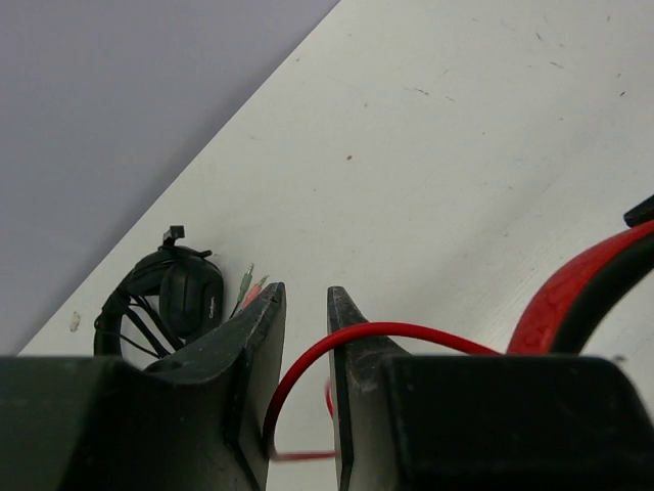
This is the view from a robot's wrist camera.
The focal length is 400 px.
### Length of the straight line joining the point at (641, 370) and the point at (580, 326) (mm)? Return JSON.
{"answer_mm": 233}

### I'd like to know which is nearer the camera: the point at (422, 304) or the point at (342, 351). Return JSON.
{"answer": "point at (342, 351)"}

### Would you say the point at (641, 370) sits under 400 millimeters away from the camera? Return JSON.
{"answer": true}

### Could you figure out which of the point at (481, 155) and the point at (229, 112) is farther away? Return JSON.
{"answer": "point at (229, 112)"}

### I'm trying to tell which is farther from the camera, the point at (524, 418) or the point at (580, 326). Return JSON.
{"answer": "point at (580, 326)"}

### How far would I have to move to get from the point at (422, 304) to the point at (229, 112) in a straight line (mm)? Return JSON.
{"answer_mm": 411}

